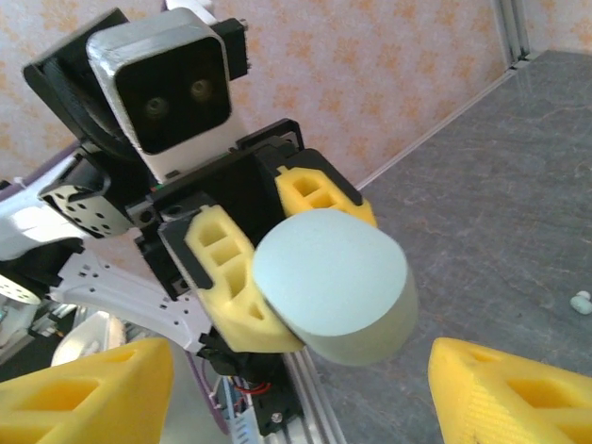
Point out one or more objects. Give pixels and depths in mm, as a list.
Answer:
- tiny whitish wireless bluetooth earbud (582, 302): 398 mm

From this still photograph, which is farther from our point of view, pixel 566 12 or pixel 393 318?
pixel 566 12

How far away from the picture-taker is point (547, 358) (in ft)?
1.290

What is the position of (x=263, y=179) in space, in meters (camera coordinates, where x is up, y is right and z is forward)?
(0.021, -0.016, 0.180)

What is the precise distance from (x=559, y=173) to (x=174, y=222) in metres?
0.581

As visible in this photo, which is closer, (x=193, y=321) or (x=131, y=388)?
(x=131, y=388)

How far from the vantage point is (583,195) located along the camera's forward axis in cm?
48.8

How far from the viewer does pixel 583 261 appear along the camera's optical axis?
1.428 feet

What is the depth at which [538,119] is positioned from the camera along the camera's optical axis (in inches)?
24.28

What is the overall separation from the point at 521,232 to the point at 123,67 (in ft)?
1.759

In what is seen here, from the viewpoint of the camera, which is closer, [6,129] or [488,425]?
[488,425]

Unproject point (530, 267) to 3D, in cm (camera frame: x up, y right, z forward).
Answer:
(-5.8, 30.0, 46.5)

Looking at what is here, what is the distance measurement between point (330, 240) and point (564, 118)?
657 millimetres

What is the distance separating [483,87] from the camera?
2.707ft

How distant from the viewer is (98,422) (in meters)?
0.062

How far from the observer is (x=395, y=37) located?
2.332 feet

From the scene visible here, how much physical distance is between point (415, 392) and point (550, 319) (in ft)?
0.584

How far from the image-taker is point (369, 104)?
2.510 ft
